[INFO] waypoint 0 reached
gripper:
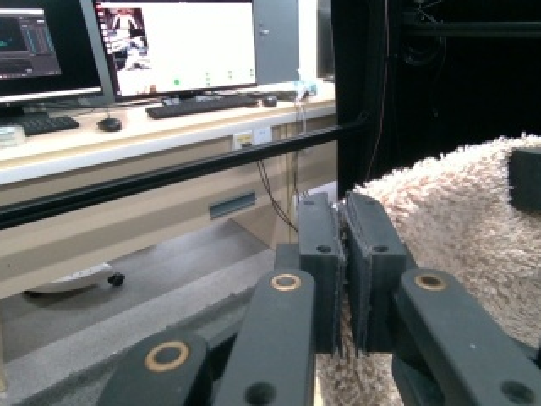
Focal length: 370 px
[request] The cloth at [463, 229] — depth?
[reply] About 0.15 meters
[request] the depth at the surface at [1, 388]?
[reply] About 1.22 meters
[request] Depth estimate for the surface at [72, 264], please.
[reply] About 1.24 meters
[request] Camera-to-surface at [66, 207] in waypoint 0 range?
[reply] About 0.85 meters
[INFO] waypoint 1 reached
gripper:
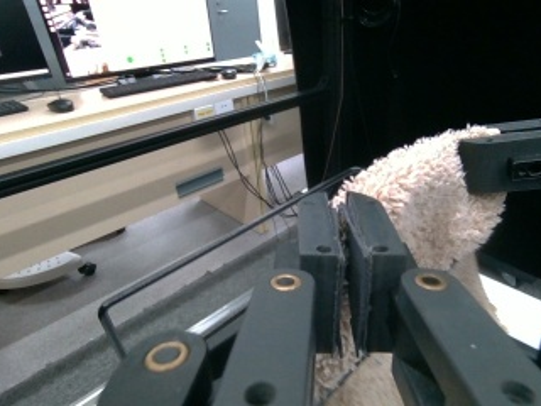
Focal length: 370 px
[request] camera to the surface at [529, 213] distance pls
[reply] About 1.11 meters
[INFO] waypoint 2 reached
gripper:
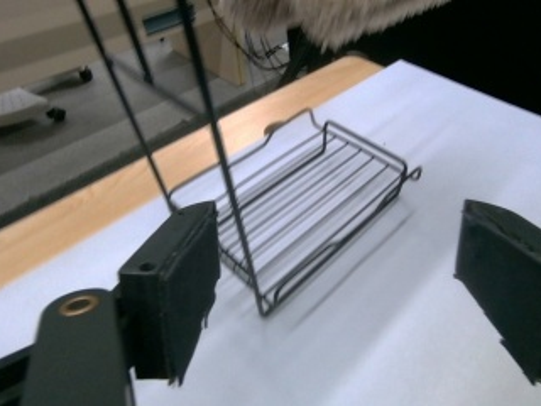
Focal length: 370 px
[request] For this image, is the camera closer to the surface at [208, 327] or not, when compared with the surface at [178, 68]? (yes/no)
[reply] Yes
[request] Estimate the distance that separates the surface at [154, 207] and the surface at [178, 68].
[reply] About 1.68 meters
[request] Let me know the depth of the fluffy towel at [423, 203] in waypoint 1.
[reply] About 0.14 meters
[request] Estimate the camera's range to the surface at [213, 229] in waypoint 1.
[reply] About 1.88 meters
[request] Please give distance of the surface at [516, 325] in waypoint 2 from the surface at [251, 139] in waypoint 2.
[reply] About 0.44 meters
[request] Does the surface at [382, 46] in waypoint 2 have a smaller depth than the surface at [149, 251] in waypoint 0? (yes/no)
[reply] Yes
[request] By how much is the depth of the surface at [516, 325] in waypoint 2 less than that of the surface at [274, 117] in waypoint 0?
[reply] 1.37 meters
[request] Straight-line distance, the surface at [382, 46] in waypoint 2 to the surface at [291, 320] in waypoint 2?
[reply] About 1.39 meters
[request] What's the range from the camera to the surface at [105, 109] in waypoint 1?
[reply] About 1.21 meters
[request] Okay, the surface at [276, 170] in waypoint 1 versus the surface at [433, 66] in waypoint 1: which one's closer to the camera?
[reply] The surface at [433, 66] in waypoint 1
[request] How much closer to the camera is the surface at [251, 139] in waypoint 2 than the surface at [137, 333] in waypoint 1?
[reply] 0.84 meters
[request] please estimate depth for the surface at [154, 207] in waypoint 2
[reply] About 0.40 meters
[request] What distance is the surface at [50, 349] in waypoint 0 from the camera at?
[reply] About 1.38 meters
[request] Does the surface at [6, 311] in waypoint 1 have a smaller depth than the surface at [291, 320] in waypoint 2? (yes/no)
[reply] No
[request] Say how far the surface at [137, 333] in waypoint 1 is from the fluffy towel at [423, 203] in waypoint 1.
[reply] About 1.39 meters
